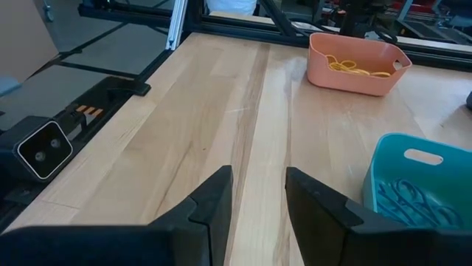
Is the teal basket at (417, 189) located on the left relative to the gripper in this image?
no
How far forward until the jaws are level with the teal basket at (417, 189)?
111 millimetres
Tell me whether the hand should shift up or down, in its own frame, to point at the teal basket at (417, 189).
down
